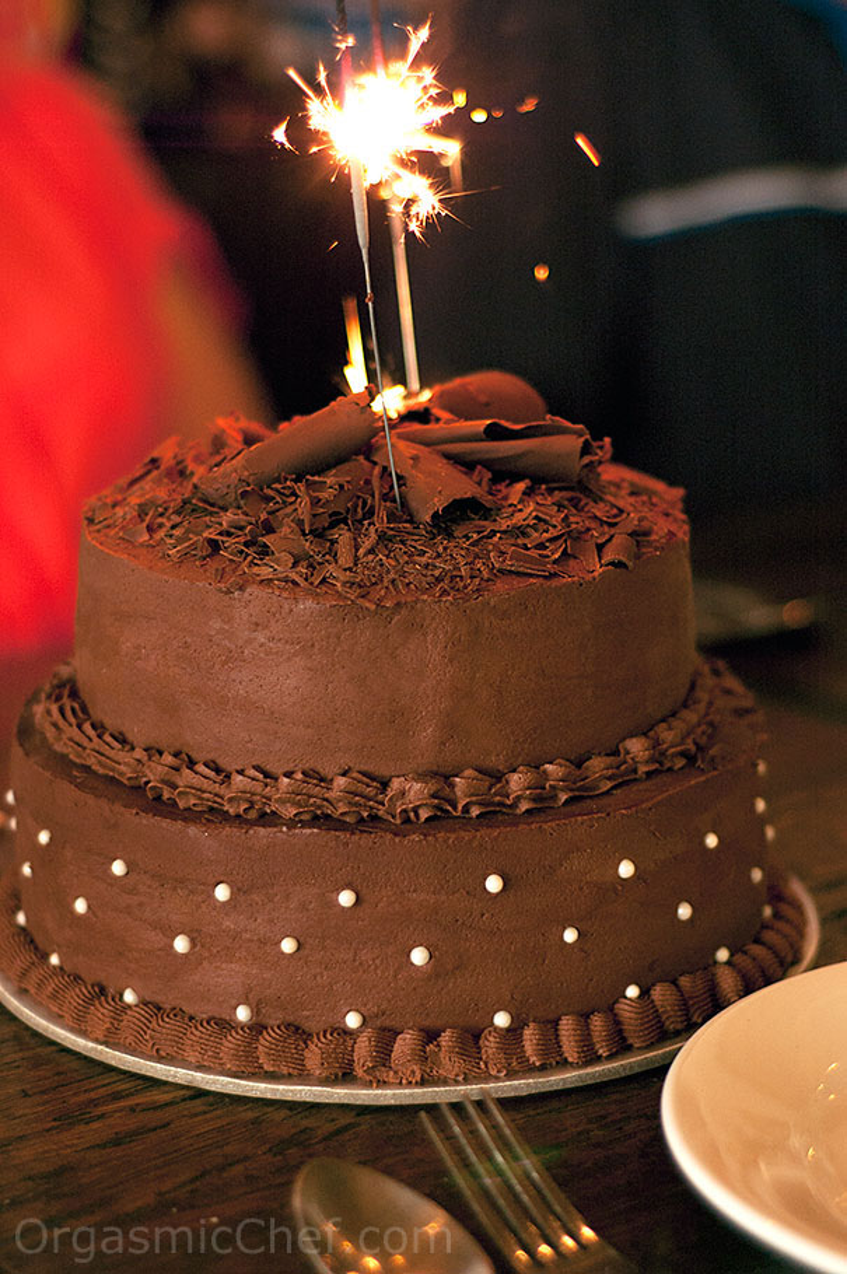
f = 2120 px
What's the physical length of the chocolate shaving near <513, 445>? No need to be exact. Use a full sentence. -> From one end to the other, the chocolate shaving near <513, 445> is roughly 7 cm.
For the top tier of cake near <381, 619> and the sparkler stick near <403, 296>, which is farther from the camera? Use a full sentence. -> In this photo, of the top tier of cake near <381, 619> and the sparkler stick near <403, 296>, the more distant one is the sparkler stick.
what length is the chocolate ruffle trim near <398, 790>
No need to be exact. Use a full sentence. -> Based on the photo, the length of the chocolate ruffle trim near <398, 790> is estimated at 22 cm.
